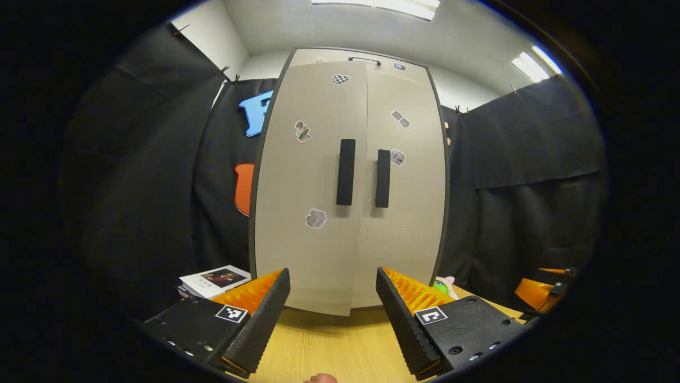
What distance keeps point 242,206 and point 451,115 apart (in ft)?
4.74

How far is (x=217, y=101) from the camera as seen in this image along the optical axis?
2.557ft

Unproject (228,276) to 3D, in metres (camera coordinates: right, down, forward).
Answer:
(-0.403, 0.345, 0.487)

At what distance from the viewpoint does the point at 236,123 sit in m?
0.84

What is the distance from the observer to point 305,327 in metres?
0.35

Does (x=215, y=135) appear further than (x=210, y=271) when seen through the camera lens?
Yes

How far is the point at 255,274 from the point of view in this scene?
1.087 feet

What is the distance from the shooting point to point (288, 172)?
0.35 meters

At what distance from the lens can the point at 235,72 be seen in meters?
0.83

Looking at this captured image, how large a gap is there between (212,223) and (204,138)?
530 millimetres

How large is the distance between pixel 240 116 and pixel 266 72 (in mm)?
770

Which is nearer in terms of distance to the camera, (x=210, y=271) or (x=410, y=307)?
(x=410, y=307)

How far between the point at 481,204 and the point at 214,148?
158.9 cm

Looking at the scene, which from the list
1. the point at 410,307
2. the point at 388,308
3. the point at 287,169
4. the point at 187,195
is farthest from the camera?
the point at 187,195

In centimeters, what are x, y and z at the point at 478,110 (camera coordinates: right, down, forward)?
(94.4, -62.9, 83.2)

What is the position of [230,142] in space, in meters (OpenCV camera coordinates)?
(-0.598, -0.306, 0.816)

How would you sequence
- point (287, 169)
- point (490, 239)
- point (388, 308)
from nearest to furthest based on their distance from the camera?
point (388, 308)
point (287, 169)
point (490, 239)

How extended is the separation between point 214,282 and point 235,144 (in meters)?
0.77

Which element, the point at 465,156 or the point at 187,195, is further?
the point at 465,156

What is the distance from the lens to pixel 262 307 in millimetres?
78

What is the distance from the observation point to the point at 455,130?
959 millimetres

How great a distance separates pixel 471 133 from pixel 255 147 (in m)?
1.37

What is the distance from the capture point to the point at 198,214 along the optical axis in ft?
2.34
